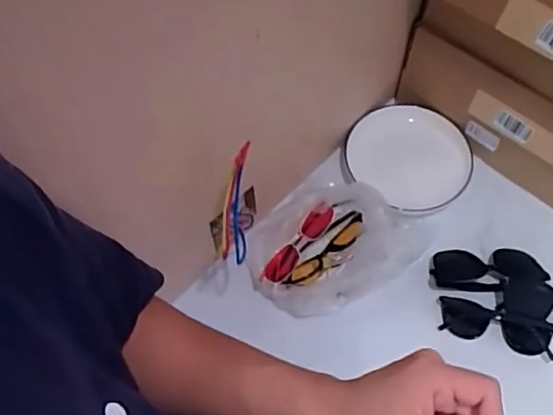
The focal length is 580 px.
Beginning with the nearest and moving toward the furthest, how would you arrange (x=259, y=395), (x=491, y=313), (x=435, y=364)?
1. (x=435, y=364)
2. (x=259, y=395)
3. (x=491, y=313)

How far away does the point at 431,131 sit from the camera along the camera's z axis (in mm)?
837

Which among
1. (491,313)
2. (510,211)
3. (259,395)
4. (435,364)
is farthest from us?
(510,211)

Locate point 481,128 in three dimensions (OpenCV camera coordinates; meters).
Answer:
(0.284, -0.109, 0.805)

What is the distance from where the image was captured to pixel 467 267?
754mm

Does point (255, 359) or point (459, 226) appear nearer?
point (255, 359)

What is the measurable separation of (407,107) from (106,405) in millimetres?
647

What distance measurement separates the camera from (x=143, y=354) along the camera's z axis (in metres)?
0.449

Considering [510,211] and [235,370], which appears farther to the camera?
[510,211]

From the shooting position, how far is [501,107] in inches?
29.37

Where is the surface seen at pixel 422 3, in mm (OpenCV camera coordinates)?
(180, -252, 717)

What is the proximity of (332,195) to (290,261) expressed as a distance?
0.322 feet

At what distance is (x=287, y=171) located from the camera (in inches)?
31.88

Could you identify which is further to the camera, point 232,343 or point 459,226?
point 459,226

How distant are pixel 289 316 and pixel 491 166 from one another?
1.214ft

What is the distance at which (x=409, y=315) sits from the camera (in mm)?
732

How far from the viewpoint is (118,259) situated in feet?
1.509

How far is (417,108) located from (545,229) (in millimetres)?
243

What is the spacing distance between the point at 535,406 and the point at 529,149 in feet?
1.061

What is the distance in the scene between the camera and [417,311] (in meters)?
0.733

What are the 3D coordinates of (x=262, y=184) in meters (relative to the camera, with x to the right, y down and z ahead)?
(-0.018, -0.030, 0.757)

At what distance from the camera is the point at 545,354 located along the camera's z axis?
0.700 metres

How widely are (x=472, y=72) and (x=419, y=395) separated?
1.581 feet
